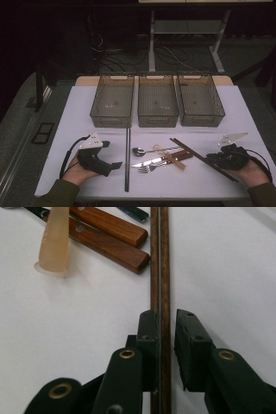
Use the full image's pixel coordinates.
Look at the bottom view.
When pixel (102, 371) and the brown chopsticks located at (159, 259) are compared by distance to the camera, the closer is pixel (102, 371).
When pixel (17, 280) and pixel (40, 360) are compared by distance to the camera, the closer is pixel (40, 360).
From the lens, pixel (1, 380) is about 12.4 cm away.
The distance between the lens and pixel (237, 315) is 11.8 cm.
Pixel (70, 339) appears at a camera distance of 12.7 cm.
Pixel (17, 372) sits 12.4 cm from the camera.
